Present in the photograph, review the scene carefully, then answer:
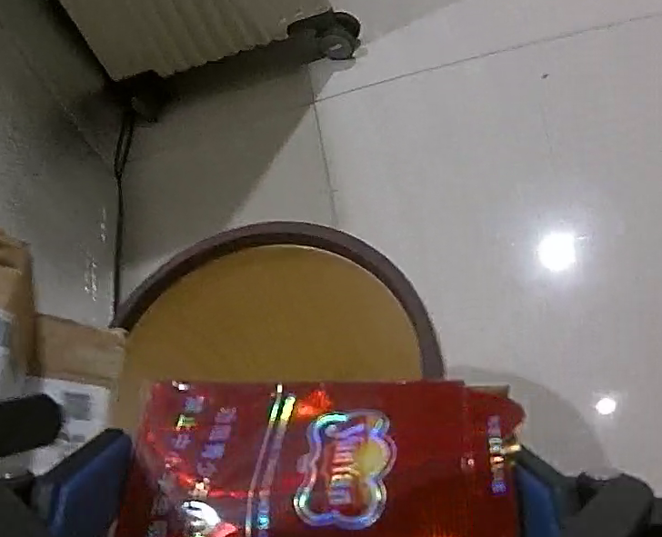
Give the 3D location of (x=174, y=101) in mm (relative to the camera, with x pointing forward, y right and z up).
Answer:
(995, -239, 256)

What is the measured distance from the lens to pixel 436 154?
0.813 m

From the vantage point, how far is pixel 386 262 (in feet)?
1.455

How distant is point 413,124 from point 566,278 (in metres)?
0.291

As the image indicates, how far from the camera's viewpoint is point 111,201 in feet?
2.783

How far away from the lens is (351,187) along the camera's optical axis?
2.695ft

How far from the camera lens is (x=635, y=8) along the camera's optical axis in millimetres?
856

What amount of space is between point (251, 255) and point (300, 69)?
0.545 m

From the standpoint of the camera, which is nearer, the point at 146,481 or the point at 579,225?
the point at 146,481

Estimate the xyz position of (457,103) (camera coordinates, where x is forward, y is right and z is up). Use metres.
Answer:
(0.846, 0.164, 0.213)

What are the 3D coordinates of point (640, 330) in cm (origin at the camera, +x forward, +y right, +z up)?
(63.2, 31.3, -6.2)

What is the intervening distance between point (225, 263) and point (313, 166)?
38.3cm

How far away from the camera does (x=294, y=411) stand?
12.7 centimetres

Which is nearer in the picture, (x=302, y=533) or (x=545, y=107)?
(x=302, y=533)

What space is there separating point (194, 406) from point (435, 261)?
2.051ft

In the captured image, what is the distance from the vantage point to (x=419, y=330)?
16.31 inches

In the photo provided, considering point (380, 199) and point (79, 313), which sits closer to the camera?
point (79, 313)

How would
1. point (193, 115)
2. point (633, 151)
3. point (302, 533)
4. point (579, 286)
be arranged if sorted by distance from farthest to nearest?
point (193, 115) → point (633, 151) → point (579, 286) → point (302, 533)

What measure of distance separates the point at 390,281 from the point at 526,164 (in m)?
0.407

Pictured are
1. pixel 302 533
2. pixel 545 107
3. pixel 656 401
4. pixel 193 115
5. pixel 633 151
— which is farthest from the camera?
pixel 193 115

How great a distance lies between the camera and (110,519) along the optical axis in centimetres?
11.0

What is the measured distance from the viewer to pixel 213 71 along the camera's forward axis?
1009 millimetres

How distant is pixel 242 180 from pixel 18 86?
1.028 feet
